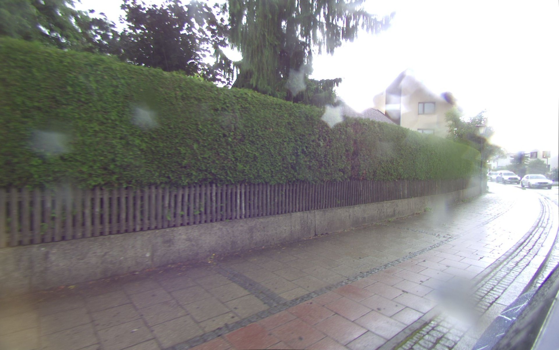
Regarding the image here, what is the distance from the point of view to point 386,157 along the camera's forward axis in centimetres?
772

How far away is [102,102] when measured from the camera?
10.8 feet

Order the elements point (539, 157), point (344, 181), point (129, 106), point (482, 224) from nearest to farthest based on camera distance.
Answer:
point (129, 106) → point (344, 181) → point (482, 224) → point (539, 157)

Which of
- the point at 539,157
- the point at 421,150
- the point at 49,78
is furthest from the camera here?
the point at 539,157

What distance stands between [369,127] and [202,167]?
4.64m

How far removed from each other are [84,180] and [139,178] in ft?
1.96

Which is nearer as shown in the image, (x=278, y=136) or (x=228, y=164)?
(x=228, y=164)

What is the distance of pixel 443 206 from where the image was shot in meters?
10.6

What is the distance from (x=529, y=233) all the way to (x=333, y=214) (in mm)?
4595

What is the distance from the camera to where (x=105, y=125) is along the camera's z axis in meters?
3.38

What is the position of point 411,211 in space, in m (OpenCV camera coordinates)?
(4.13, 1.16, 8.81)

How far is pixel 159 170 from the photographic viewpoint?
3772 millimetres

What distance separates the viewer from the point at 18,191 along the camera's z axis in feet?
10.1

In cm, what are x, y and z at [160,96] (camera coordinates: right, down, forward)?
(-149, -94, 374)

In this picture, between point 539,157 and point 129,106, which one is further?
point 539,157

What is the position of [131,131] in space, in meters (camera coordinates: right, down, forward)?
(-1.77, -0.47, 3.53)

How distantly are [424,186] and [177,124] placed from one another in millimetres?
8669

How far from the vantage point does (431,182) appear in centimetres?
1011

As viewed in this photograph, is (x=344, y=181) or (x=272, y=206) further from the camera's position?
(x=344, y=181)

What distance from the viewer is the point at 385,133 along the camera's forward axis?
7759 millimetres

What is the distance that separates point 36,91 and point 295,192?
398 centimetres

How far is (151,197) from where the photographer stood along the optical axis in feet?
12.4

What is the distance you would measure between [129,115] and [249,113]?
5.89 ft
